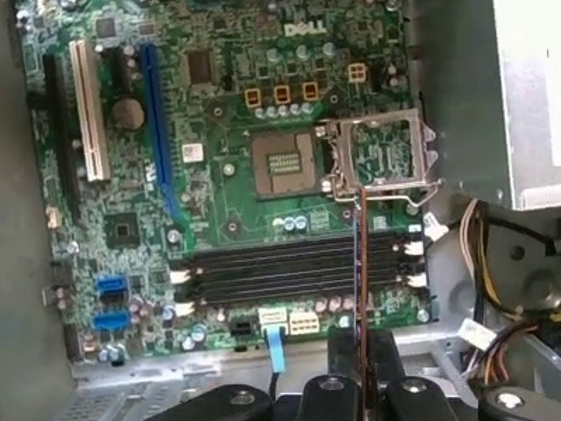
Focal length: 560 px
1. Teleop here, how wide is the square processor socket located at (284,166) so I can set the jaws?
0.039 meters
2. Let me know the depth of the square processor socket located at (284,166).
0.362 meters
